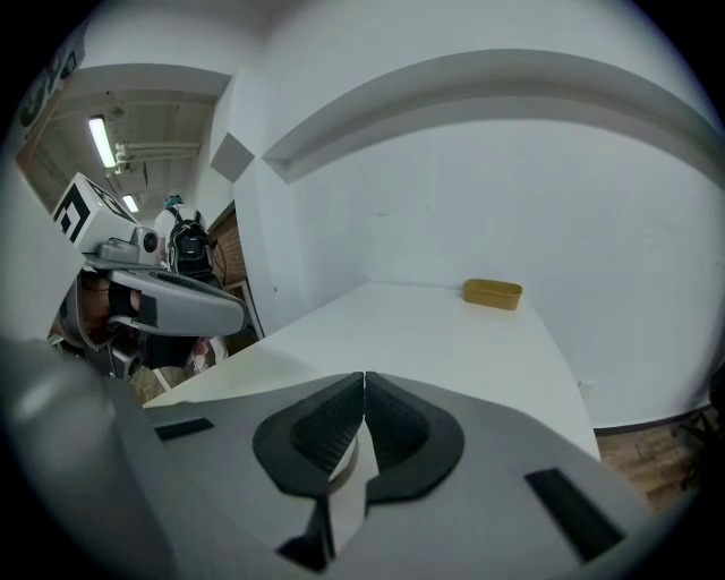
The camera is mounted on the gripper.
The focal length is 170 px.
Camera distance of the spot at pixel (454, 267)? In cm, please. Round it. ~56 cm
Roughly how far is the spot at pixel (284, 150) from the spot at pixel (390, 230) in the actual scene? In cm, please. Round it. ~72 cm
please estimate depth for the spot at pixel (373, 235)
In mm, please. ~692 mm
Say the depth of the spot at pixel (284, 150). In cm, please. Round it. ~70 cm
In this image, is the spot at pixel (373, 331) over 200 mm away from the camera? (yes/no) yes
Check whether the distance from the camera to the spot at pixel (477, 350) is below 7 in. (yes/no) no
